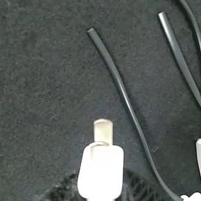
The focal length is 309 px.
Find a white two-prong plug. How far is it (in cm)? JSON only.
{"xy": [102, 165], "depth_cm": 12.2}
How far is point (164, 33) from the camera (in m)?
0.191
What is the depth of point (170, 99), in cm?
20.4
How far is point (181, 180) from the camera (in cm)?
22.4
